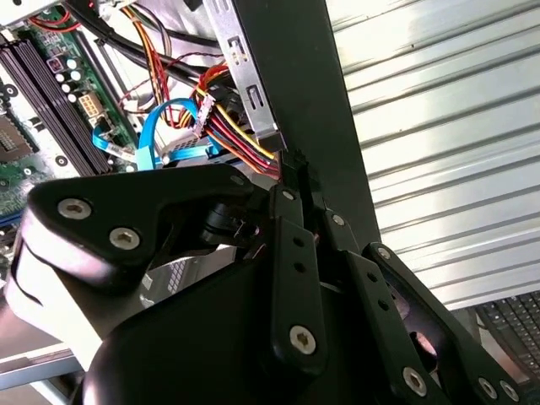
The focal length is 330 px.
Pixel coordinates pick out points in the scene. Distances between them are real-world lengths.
<question>Distance between the spot at column 227, row 44 and the spot at column 521, row 54 please
No need to be exact.</question>
<answer>12 inches.</answer>
<question>need distance the spot at column 245, row 267 to the spot at column 539, row 62
No need to be exact.</question>
<answer>15 inches.</answer>
<question>what is distance of the spot at column 416, row 206 to the camera
No need to be exact.</question>
<answer>15 inches.</answer>
<question>Please tell me whether the spot at column 539, row 62 or the spot at column 329, row 151 is farther from the camera.</question>
<answer>The spot at column 539, row 62.</answer>
<question>Tell me whether the spot at column 493, row 28 is closer to the camera than the spot at column 245, row 267. Return a boolean.</question>
<answer>False</answer>
